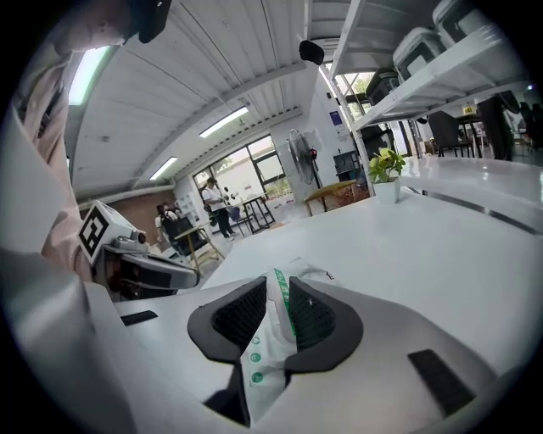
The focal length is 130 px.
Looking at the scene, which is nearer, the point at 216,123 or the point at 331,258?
the point at 331,258

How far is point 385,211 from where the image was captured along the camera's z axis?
27.8 centimetres

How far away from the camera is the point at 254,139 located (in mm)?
3868

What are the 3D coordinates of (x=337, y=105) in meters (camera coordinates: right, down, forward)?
(1.917, -3.531, 3.101)

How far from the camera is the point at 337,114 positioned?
3.197 meters

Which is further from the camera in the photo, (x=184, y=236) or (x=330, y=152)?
(x=330, y=152)

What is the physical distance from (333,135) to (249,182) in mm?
3187

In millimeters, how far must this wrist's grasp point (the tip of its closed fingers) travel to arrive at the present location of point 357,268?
148

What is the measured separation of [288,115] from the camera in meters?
3.352

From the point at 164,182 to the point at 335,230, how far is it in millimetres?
6033

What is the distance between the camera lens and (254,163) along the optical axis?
4.161m

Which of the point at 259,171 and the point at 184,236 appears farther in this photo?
the point at 259,171

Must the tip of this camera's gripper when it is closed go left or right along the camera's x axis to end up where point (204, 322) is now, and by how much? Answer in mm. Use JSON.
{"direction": "left", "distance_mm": 31}

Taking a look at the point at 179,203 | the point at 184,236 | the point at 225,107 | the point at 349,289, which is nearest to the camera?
the point at 349,289

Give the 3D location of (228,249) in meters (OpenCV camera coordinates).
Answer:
(-1.033, 0.723, 2.574)

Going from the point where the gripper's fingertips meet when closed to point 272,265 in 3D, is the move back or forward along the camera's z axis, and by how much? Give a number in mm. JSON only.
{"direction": "forward", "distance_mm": 162}

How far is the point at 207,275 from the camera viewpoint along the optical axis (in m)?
1.759

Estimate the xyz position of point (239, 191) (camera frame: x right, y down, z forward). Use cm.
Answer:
(-137.3, -87.2, 453.0)

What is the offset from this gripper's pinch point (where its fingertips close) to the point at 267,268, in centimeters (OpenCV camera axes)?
(-1.4, 6.1, 15.9)

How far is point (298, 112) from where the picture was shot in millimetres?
3291

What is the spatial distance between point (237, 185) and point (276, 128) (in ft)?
7.743

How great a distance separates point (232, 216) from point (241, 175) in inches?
79.42

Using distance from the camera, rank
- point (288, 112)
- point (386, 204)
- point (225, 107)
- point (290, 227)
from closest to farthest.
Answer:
point (386, 204), point (290, 227), point (225, 107), point (288, 112)

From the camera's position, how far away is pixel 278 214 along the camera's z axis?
11.998 feet

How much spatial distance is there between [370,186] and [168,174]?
229.07 inches

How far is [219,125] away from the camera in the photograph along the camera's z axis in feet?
7.511
